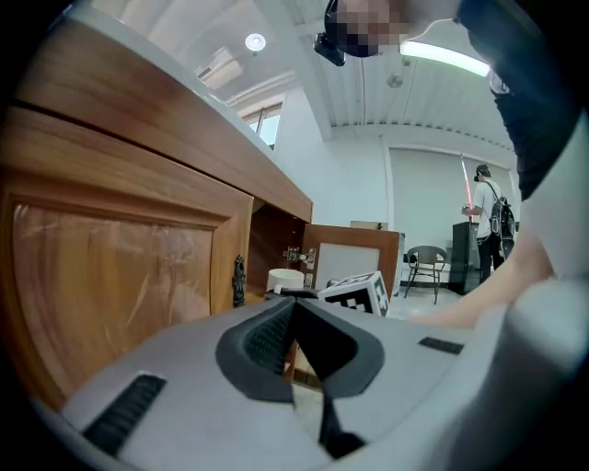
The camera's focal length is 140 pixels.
Point (338,177) appears at a camera distance of 2.34 m.
Looking at point (347,196) and point (295,104), the one further back is point (295,104).
The real-world distance between point (295,104) and point (372,192) is approximately 3.03 m.
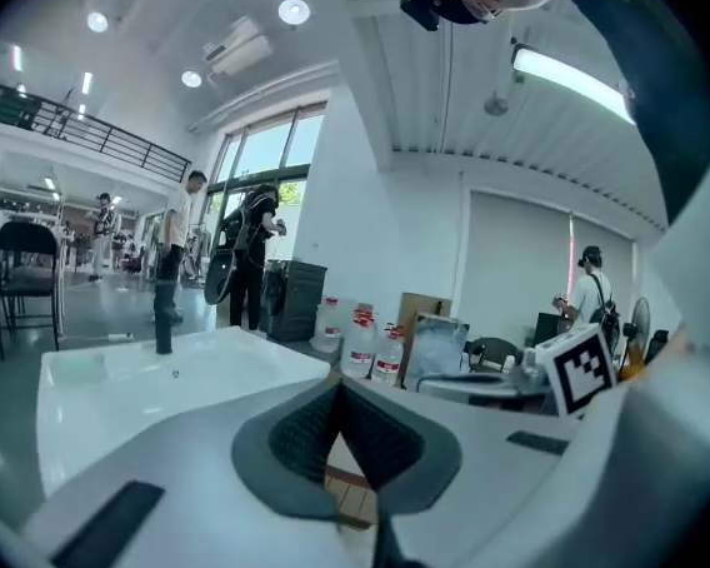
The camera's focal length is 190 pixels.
Point (219,210) appears at a camera distance of 3.78 m.
Looking at point (464,237) and point (221,154), the one further back is point (221,154).
The real-world distance between point (219,210) and point (400,210) is approximately 4.20 m.
